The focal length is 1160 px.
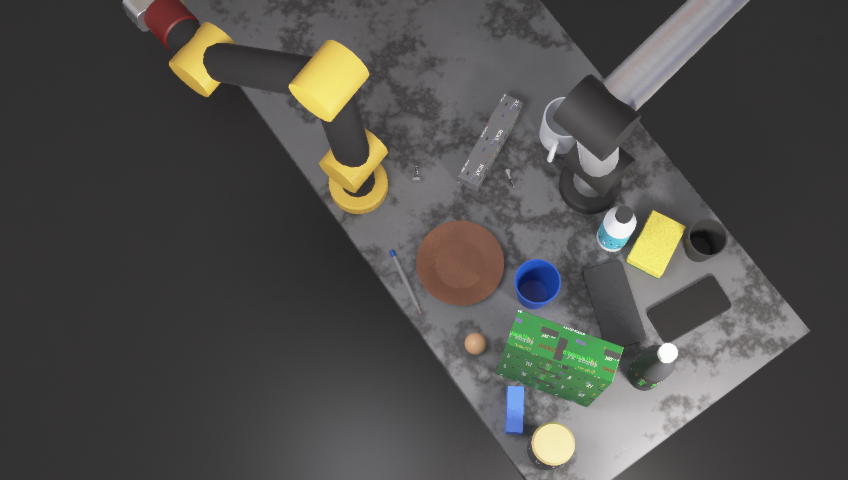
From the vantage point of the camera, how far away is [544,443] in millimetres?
1987

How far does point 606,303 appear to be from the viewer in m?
2.16

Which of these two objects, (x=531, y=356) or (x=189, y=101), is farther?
(x=189, y=101)

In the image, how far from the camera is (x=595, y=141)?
66.58 inches

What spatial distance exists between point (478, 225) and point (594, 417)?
16.26 inches

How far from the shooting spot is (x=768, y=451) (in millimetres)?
2966

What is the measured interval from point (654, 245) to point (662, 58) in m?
0.52

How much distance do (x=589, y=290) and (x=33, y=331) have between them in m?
1.61

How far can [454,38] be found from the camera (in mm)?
2311

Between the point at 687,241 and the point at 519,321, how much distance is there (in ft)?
1.49

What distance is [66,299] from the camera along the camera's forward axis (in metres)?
3.08

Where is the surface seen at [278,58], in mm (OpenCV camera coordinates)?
(-226, -282, 1807)

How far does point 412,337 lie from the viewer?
305.0 cm

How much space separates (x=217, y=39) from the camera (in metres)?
1.91

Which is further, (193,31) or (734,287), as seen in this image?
(734,287)

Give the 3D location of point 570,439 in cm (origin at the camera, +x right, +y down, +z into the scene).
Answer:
(25.0, 34.1, 198.9)

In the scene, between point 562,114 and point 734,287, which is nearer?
point 562,114

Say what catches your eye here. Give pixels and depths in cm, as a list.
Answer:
- can (550, 446): 198.6 cm
- box (490, 142): 221.3 cm
